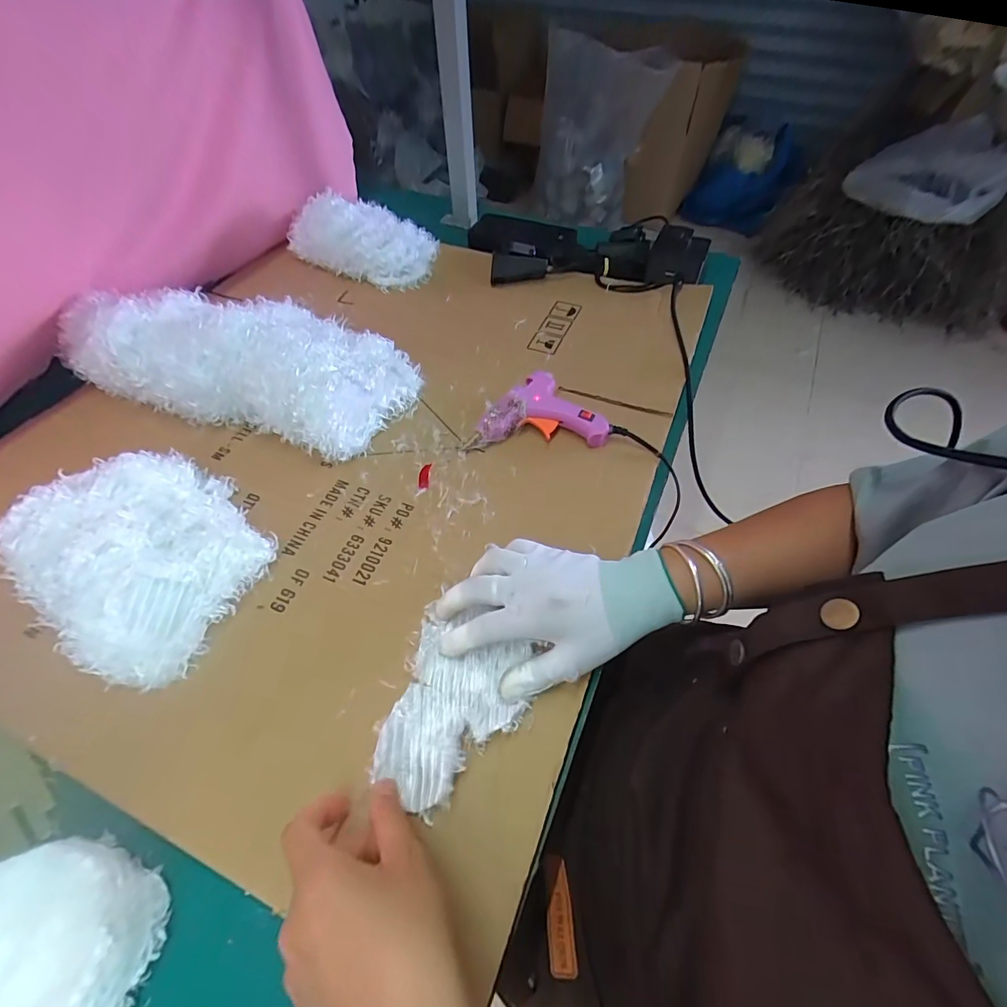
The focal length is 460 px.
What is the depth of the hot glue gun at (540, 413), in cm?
46.9
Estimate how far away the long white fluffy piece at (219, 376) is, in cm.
48.9
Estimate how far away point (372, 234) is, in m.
0.60
